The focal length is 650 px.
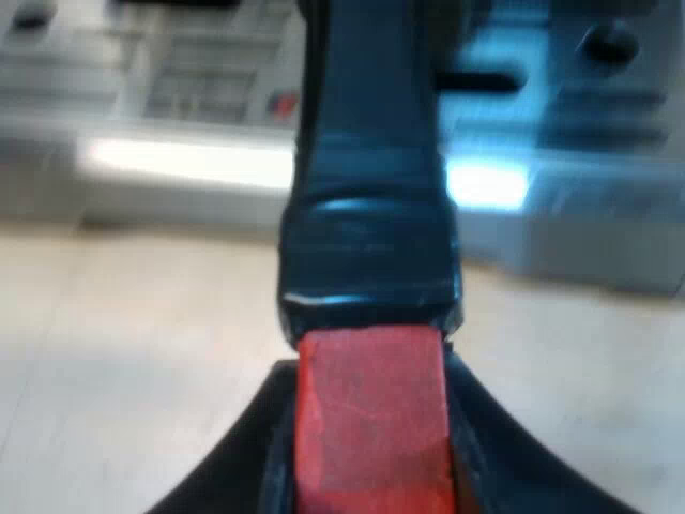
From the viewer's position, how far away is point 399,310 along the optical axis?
0.316 ft

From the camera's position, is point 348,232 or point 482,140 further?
point 482,140

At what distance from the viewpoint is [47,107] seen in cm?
24.6

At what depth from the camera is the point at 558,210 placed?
21.0 cm

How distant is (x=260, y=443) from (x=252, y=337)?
0.176 meters

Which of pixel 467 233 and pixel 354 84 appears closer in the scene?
pixel 354 84

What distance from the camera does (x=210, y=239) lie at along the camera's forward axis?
0.920 ft

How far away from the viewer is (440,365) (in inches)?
3.70

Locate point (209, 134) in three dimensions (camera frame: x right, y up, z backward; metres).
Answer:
(-0.051, 0.048, -0.234)

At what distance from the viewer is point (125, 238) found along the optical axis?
0.284m

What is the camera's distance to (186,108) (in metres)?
0.240

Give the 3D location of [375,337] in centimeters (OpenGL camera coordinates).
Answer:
(0.3, -1.0, -9.5)

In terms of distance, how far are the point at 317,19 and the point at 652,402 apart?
0.181 m

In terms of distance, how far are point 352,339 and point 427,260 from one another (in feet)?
0.054

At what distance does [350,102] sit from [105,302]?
19.2 centimetres

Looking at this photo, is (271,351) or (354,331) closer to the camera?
(354,331)

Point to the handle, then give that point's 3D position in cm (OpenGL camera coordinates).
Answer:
(369,161), at (0.3, 1.7, -10.6)

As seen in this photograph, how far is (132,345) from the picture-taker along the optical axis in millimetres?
258
